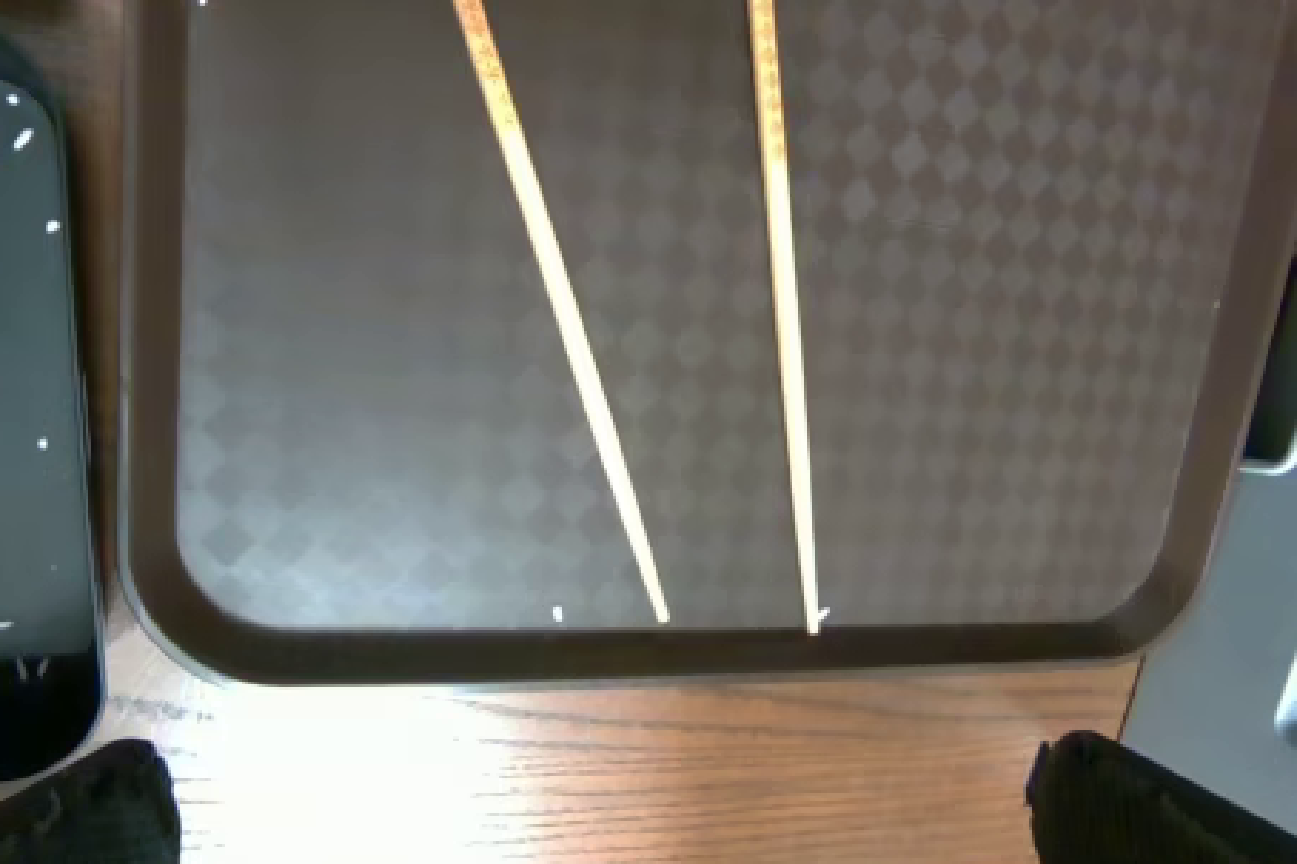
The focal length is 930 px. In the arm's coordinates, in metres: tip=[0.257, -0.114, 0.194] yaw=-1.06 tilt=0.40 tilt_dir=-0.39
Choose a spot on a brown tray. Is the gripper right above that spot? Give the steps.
Brown tray: at (1056, 98)
Spot straight below the gripper: (384, 432)
Gap right in the image ≈ 0.238 m
Gap up in the image ≈ 0.111 m
Image right, in the arm's axes = (cos(yaw), sin(yaw)) = (cos(-1.06), sin(-1.06)) = (0.489, -0.872)
Image up, in the arm's axes = (-sin(yaw), cos(yaw)) = (0.872, 0.489)
Move = gap right × image right + gap up × image up = 0.238 × (0.489, -0.872) + 0.111 × (0.872, 0.489) = (0.213, -0.153) m
Target = tip + move = (0.257, -0.114) + (0.213, -0.153) = (0.470, -0.267) m
Length of the move = √(0.213² + (-0.153)²) = 0.262 m
Lined up (within 0.02 m)? 0.262 ≥ 0.02, so no
